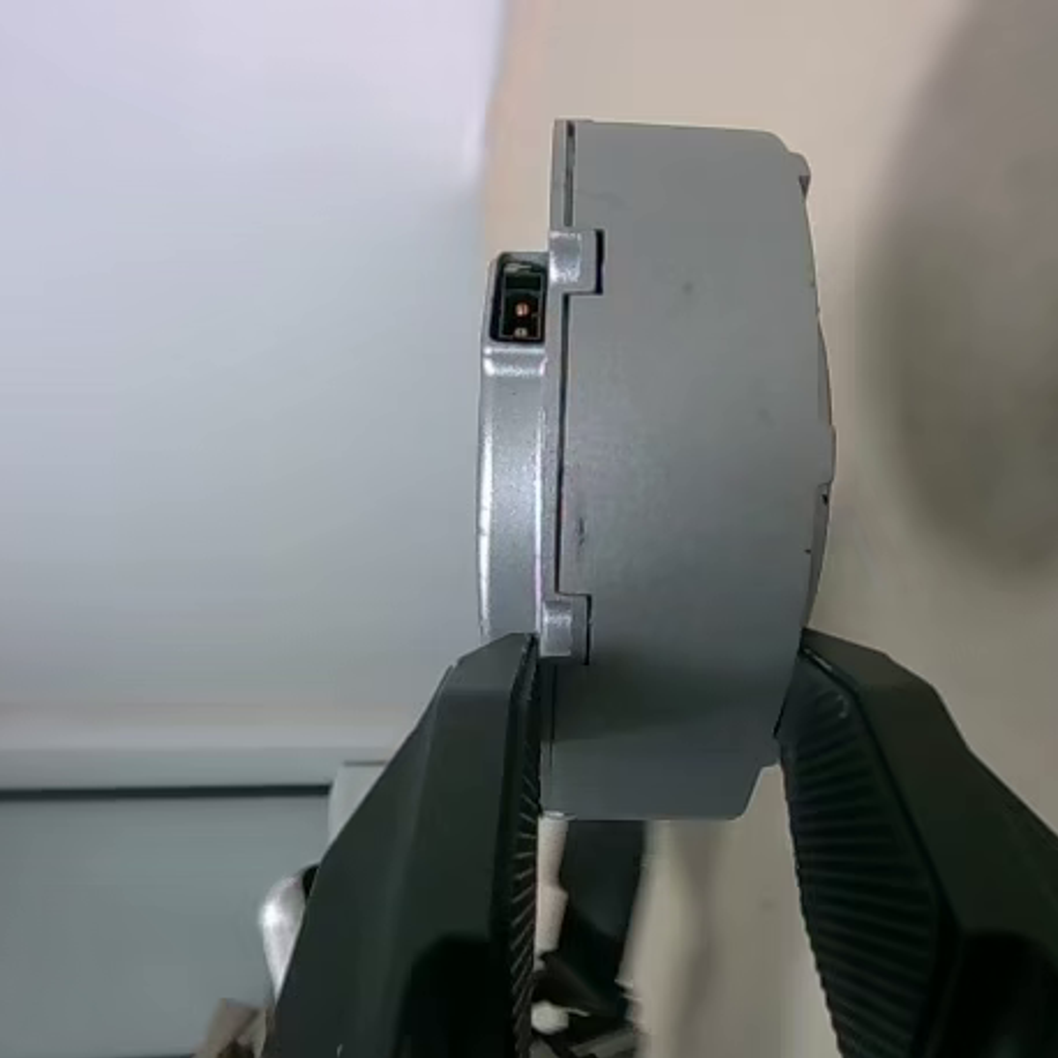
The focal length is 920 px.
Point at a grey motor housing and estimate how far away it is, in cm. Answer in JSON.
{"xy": [659, 444], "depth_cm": 8.6}
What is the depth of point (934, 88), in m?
0.172
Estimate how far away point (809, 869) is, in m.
0.085
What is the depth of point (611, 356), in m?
0.088
